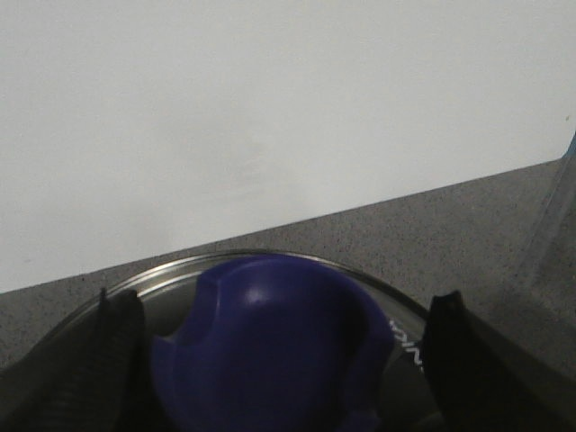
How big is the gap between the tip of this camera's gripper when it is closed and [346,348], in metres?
0.019

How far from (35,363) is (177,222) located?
0.332 metres

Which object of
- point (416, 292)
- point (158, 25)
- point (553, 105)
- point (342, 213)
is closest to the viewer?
point (158, 25)

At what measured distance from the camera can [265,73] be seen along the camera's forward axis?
1.198 feet

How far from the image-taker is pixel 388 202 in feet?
1.719

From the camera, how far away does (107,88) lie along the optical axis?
315mm

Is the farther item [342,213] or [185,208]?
[342,213]

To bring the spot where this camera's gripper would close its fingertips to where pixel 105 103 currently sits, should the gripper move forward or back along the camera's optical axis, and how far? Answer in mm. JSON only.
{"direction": "forward", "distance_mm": 203}

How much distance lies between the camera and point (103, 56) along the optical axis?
304 mm

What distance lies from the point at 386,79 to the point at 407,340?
30.9 cm

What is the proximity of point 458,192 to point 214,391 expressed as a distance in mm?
503

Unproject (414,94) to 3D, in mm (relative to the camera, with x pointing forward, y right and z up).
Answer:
(452, 128, 106)

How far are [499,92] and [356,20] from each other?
0.736 ft

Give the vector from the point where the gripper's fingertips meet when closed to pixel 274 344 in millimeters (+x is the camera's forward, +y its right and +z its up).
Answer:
(4, -4, -7)

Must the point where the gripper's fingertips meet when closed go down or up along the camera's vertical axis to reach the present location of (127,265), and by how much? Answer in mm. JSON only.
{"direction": "down", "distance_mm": 27}

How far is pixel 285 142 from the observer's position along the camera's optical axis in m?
0.411

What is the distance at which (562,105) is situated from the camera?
58.0 cm

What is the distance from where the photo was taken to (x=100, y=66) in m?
0.306

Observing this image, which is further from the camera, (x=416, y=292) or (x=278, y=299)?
(x=416, y=292)

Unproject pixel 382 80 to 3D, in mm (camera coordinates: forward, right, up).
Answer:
(423, 89, 112)

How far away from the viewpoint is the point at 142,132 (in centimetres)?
34.3

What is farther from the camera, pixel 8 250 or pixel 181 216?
pixel 181 216

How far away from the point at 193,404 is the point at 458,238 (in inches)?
16.80

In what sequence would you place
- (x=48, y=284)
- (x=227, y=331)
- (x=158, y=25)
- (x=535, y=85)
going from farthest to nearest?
(x=535, y=85)
(x=48, y=284)
(x=158, y=25)
(x=227, y=331)

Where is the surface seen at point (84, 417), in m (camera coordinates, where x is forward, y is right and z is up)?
(0.081, -0.037, -0.039)

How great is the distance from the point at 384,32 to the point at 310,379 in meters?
0.352

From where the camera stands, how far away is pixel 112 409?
0.093 meters
